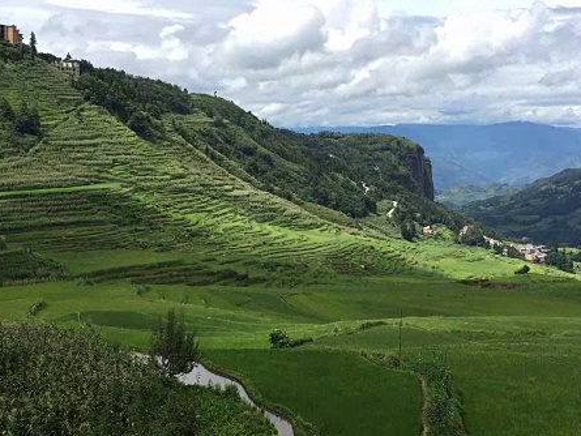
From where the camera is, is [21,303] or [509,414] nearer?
[509,414]

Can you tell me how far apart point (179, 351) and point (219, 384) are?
3948mm

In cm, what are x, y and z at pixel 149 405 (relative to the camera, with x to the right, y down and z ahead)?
(-774, 1032, 3748)

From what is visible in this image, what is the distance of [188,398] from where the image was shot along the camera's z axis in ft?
131

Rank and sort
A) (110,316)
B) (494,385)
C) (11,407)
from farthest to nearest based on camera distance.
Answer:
(110,316) > (494,385) > (11,407)

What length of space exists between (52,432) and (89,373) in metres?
5.23

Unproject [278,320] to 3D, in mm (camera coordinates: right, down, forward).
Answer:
(-1266, 11275, 74184)

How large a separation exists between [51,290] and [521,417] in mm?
53881

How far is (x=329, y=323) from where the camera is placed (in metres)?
73.0

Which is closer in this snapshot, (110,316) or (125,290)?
(110,316)

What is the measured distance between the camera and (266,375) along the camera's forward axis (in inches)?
1797

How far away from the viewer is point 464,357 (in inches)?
1889

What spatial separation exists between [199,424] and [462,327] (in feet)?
114

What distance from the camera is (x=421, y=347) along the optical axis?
52550mm

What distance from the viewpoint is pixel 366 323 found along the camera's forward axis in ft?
214

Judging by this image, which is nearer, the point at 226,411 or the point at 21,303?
the point at 226,411

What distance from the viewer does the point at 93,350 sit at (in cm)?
4352

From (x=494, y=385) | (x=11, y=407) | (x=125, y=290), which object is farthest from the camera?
(x=125, y=290)

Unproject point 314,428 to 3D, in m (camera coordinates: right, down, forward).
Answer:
(1.31, 11.62, 37.14)

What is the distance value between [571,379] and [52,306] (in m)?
47.4

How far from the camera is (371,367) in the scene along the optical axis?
148 ft

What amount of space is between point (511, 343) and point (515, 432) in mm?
19158

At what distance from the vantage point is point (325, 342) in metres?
56.0
